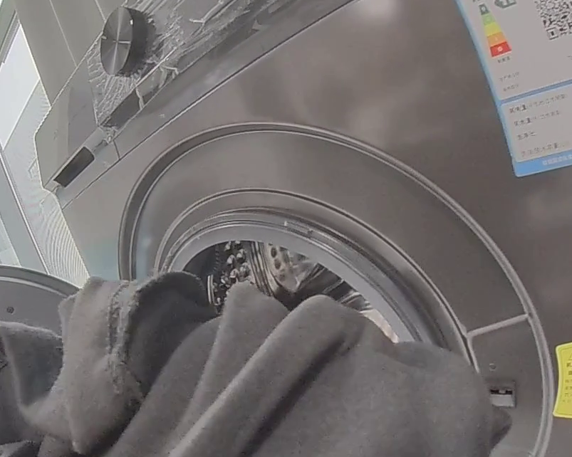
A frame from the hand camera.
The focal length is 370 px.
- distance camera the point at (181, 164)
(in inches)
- 12.1 inches
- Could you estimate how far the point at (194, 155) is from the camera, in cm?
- 29.5 centimetres
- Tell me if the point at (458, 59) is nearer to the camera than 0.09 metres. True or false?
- false
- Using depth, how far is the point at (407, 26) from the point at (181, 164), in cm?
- 20.4 centimetres
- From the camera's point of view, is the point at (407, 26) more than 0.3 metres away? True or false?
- false
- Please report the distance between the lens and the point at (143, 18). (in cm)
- 26.5 centimetres
